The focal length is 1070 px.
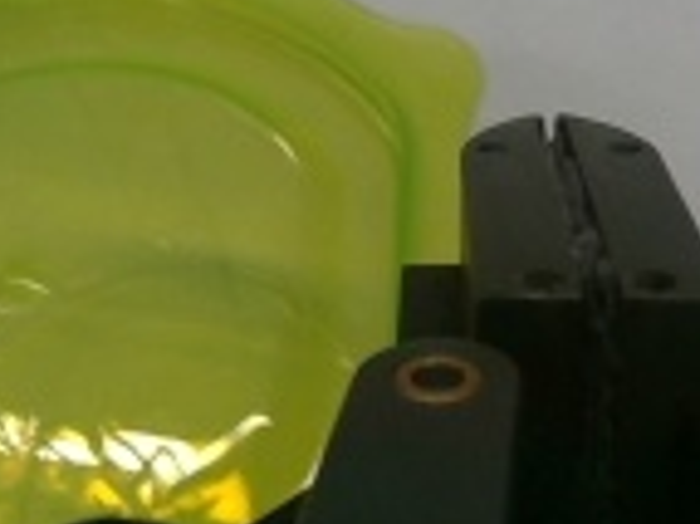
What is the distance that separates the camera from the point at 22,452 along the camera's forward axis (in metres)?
0.172

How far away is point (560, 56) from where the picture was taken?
0.212 m

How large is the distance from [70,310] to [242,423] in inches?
1.43

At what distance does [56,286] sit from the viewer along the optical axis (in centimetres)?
18.6

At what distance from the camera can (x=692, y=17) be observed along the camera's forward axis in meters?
0.214

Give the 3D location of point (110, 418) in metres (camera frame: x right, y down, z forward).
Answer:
(-0.037, 0.024, 0.174)

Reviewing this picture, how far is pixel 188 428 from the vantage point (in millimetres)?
172

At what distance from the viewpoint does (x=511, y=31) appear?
21.7 centimetres

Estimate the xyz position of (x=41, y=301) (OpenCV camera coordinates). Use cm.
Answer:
(-5.1, 0.6, 18.5)

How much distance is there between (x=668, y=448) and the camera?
0.078 meters

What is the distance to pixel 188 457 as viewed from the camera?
169 mm

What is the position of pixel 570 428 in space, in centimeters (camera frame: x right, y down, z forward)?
(1.7, 1.2, 8.0)

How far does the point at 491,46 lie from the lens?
0.706 feet
